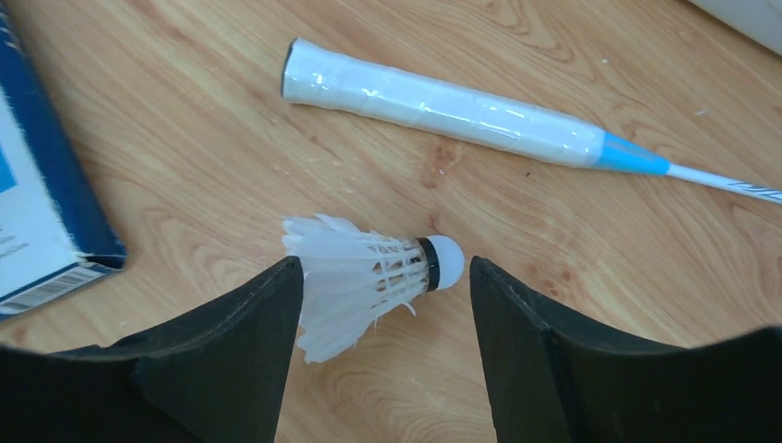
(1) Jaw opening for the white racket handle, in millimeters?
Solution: 25 millimetres
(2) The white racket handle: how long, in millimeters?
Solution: 161 millimetres
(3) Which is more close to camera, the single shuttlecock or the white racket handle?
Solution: The single shuttlecock
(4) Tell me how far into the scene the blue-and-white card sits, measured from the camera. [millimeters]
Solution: 164 millimetres
